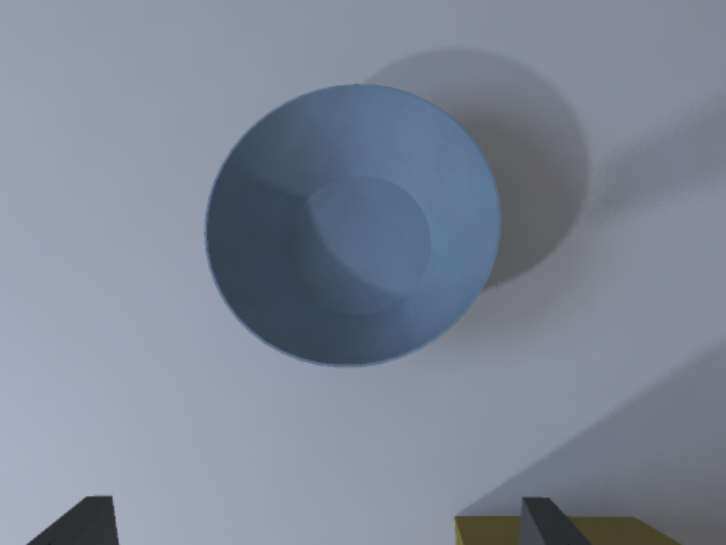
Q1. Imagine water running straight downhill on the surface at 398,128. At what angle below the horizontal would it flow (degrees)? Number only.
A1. 56

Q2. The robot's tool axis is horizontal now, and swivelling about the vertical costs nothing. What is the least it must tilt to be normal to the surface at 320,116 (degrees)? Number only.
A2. 30

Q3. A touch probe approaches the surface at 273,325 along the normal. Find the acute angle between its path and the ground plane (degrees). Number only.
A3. 32

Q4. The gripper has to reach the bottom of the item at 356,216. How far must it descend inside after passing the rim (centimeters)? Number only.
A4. 3.4

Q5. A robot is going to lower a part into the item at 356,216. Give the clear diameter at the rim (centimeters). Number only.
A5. 11.2

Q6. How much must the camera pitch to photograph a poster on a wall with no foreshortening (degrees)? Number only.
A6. 75

